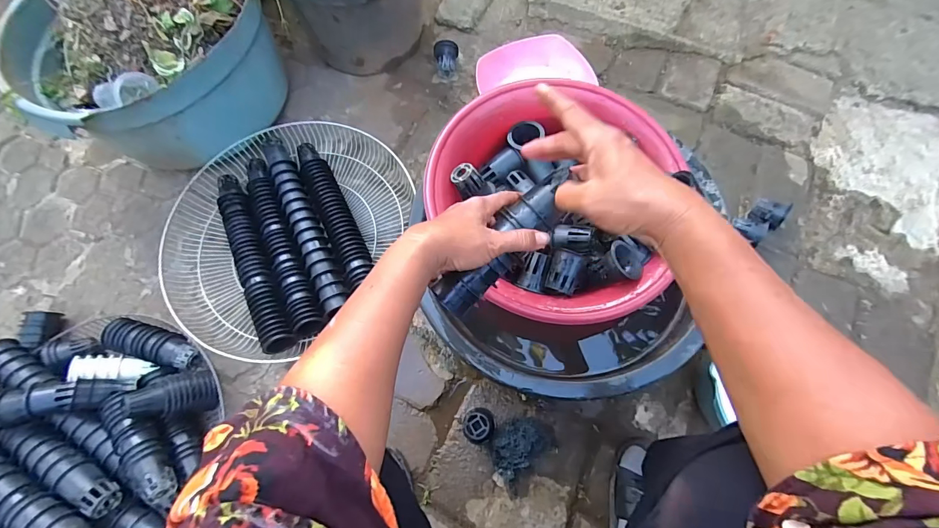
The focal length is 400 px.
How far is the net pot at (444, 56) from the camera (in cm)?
84.6
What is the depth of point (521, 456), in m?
0.575
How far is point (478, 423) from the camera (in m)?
0.569
